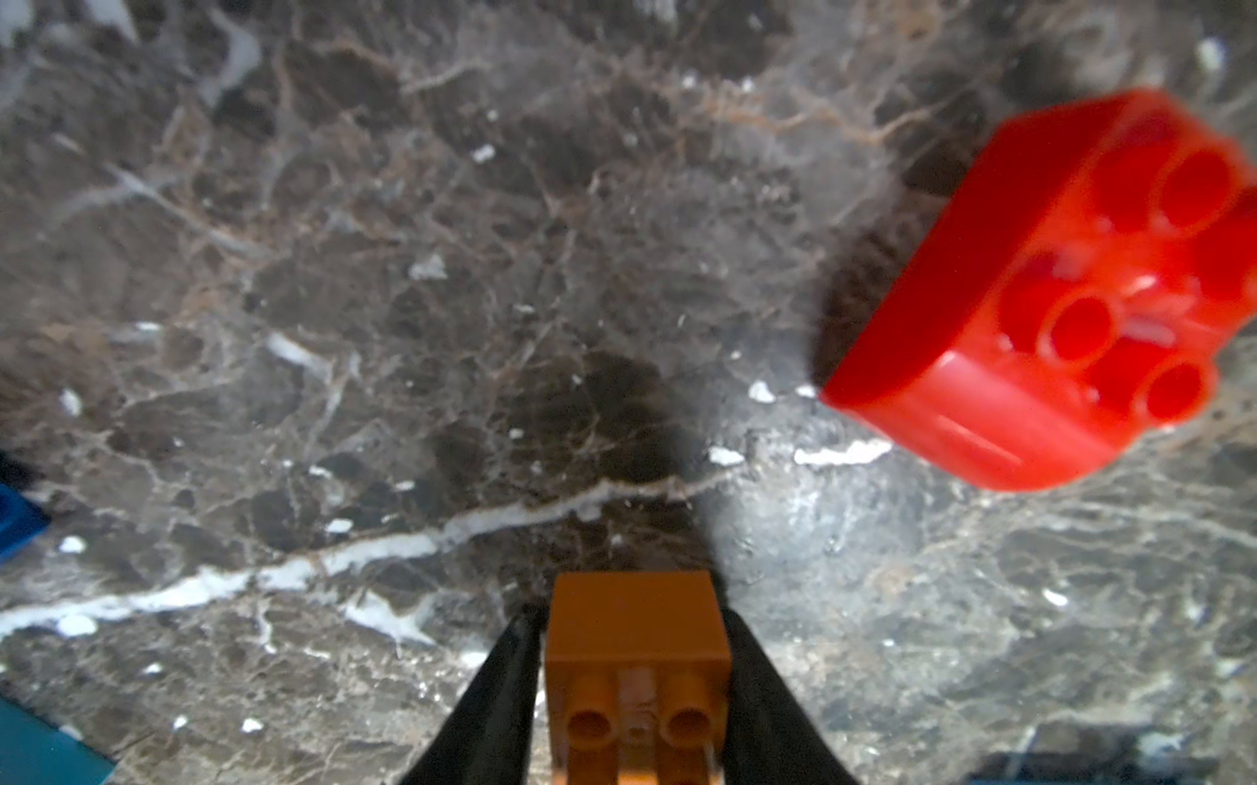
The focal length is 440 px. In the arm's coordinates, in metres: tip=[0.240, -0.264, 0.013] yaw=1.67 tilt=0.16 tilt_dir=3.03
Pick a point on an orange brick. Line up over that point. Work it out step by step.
Orange brick: pixel (636, 632)
Going straight down, the gripper lands at: (618, 629)
Gap right in the image ~ 0.002 m
Gap up in the image ~ 0.013 m
Image right, in the arm's axes = (cos(yaw), sin(yaw)) = (cos(1.67), sin(1.67)) = (-0.099, 0.995)
Image up, in the arm's axes = (-sin(yaw), cos(yaw)) = (-0.995, -0.099)
Move = gap right * image right + gap up * image up = 0.002 * (-0.099, 0.995) + 0.013 * (-0.995, -0.099) = (-0.013, 0.001) m
Target = tip + move = (0.240, -0.264) + (-0.013, 0.001) = (0.227, -0.263) m
Distance to move = sqrt((-0.013)**2 + 0.001**2) = 0.013 m
Lined up already (within 0.02 m)? 0.013 < 0.02, so yes
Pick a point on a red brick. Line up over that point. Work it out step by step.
Red brick: pixel (1047, 300)
Going straight down, the gripper lands at: (618, 629)
Gap right in the image ~ 0.050 m
Gap up in the image ~ 0.069 m
Image right, in the arm's axes = (cos(yaw), sin(yaw)) = (cos(1.67), sin(1.67)) = (-0.099, 0.995)
Image up, in the arm's axes = (-sin(yaw), cos(yaw)) = (-0.995, -0.099)
Move = gap right * image right + gap up * image up = 0.050 * (-0.099, 0.995) + 0.069 * (-0.995, -0.099) = (-0.074, 0.043) m
Target = tip + move = (0.240, -0.264) + (-0.074, 0.043) = (0.166, -0.221) m
Distance to move = sqrt((-0.074)**2 + 0.043**2) = 0.086 m
Lined up already (within 0.02 m)? 0.086 >= 0.02, so no
